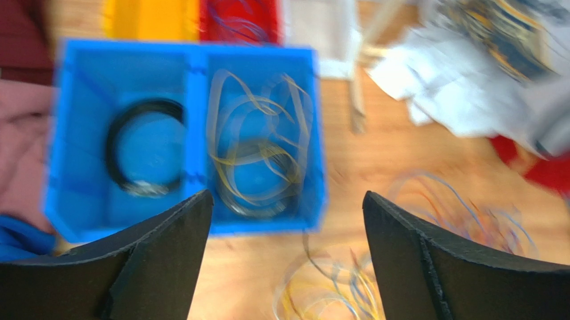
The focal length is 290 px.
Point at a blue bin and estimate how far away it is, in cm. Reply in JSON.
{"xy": [254, 51], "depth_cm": 37.0}
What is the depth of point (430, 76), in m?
0.480
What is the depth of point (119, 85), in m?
0.420
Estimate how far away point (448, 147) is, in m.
0.508
